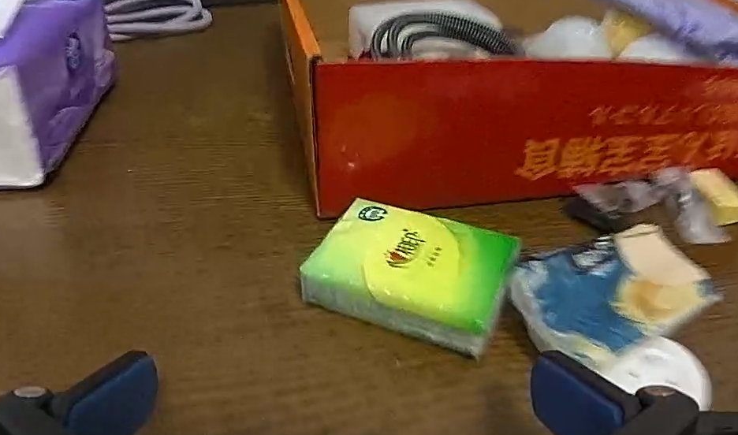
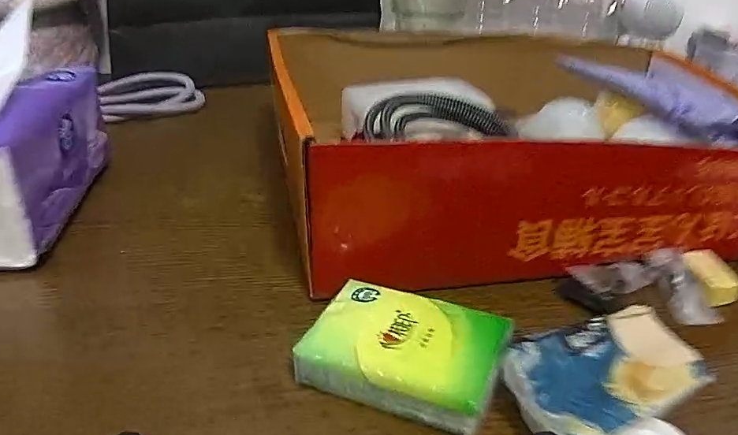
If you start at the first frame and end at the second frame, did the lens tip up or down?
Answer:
Up
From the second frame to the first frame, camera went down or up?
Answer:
Down
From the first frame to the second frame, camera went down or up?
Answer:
Up
